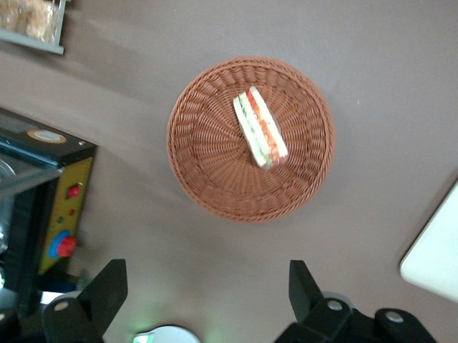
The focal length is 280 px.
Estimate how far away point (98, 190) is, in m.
0.591
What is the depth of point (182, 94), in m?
0.472
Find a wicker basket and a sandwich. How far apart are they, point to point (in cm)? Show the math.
Wicker basket: at (207, 153), depth ≈ 53.9 cm
Sandwich: at (260, 127), depth ≈ 43.9 cm
Offset across the image ≈ 9.7 cm
Depth offset = 53.9 − 43.9 = 10.0 cm
Straight-line distance = √(offset across the image² + depth offset²) = √(9.7² + 10.0²) = 13.9 cm
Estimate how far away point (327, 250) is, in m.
0.591
